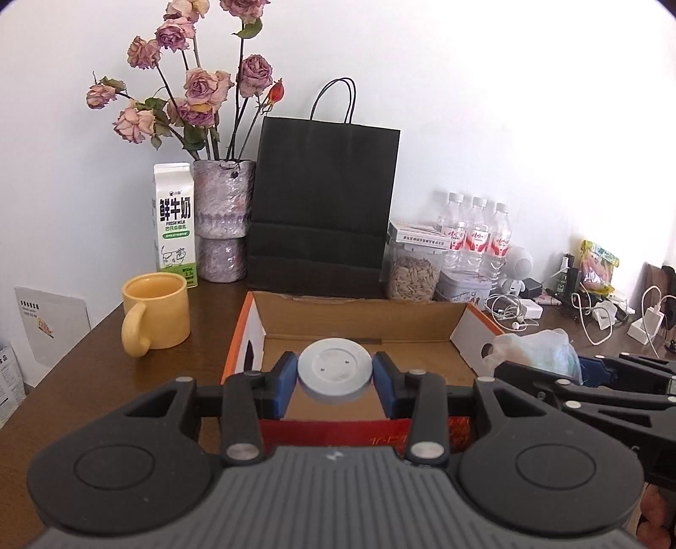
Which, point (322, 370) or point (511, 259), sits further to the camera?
point (511, 259)

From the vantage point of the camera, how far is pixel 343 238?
57.9cm

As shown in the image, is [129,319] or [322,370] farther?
[129,319]

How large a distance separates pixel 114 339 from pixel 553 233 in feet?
3.252

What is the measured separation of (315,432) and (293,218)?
424 mm

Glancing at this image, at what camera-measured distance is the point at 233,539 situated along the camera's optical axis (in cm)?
3.4

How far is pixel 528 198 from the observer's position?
2.190 feet

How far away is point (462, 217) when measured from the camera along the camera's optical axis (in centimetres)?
66.0

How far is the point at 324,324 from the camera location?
44.1 cm

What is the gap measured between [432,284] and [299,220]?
0.946 ft

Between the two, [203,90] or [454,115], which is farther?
[454,115]

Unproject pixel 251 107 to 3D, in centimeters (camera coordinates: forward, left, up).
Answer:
(57.0, 17.6, 36.6)

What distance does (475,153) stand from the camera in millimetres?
631

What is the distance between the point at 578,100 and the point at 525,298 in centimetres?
59.1

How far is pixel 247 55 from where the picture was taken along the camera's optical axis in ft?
1.756

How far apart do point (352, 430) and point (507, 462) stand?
18.9 cm

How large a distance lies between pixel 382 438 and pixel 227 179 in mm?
486

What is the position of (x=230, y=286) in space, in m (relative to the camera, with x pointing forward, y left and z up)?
(0.592, 0.207, -0.009)

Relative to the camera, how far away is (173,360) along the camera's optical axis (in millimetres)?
354

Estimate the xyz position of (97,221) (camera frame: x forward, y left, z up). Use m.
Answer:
(0.648, 0.630, 0.160)

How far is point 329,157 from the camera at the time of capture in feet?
1.756

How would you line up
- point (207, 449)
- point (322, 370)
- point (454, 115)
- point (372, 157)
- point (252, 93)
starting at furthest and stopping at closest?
point (454, 115)
point (372, 157)
point (252, 93)
point (207, 449)
point (322, 370)

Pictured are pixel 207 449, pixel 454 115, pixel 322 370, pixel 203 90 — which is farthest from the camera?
pixel 454 115
